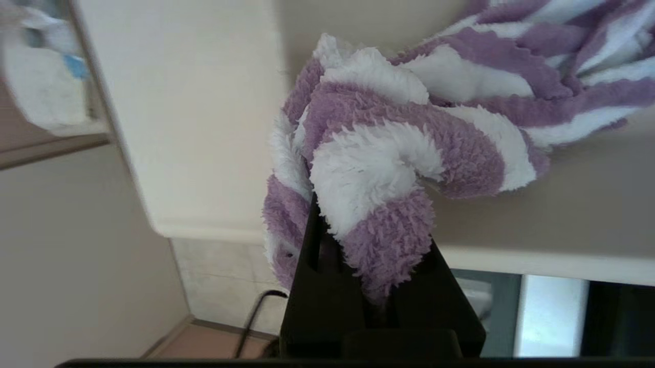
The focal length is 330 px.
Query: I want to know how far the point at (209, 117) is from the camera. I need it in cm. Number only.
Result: 28.4
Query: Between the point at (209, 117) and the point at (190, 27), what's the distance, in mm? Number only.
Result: 71
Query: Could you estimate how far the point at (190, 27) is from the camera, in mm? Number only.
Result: 263
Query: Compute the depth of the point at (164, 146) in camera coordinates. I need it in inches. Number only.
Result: 12.3
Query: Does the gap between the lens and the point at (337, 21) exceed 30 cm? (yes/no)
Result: no
